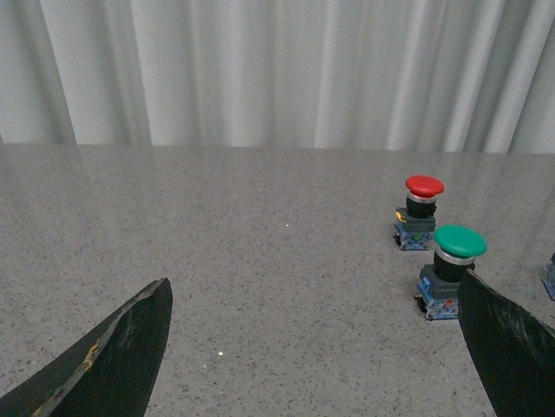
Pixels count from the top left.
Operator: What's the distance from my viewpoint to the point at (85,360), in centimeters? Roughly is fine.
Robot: 7 centimeters.
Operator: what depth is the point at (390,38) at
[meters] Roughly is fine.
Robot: 0.60 meters.
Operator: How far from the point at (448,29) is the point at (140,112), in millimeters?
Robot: 579 millimeters.
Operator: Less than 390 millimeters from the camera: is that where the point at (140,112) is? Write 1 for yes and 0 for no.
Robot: 0
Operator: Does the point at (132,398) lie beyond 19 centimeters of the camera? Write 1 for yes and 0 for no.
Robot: 0
